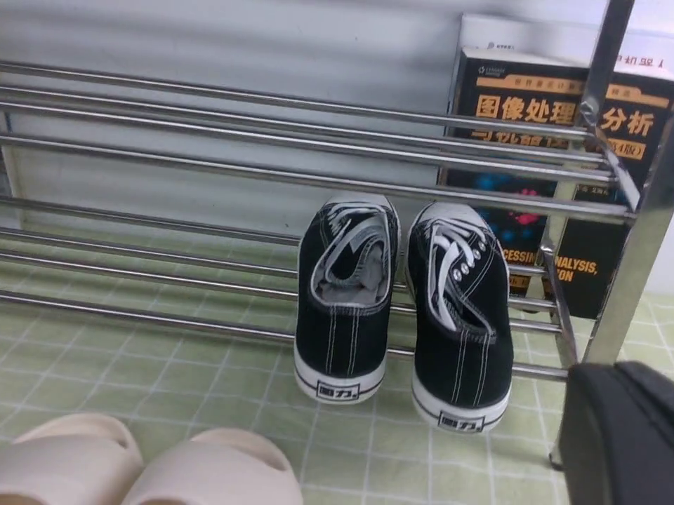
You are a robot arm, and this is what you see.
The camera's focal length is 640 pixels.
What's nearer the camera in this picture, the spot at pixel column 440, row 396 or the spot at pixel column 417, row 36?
spot at pixel column 440, row 396
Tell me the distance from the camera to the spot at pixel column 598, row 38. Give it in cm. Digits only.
55.2
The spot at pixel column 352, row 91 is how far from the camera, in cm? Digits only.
68.7
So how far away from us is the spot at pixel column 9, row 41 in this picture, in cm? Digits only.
73.4
